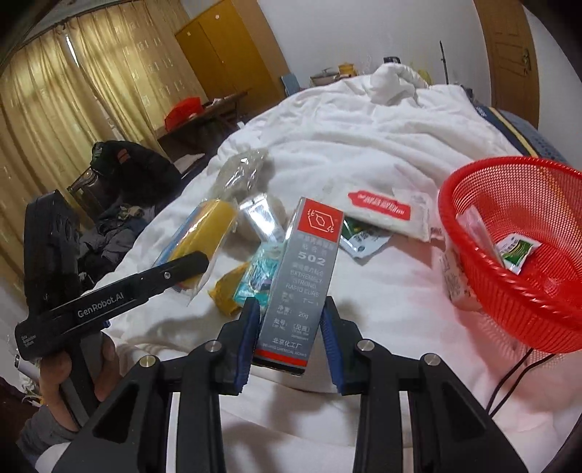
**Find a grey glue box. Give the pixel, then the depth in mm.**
303,277, 110 millimeters

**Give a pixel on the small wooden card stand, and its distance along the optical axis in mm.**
This image doesn't seem to have a small wooden card stand in it.

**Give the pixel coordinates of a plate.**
I can't spot any plate.

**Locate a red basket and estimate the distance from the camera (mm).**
473,261, 133 millimeters

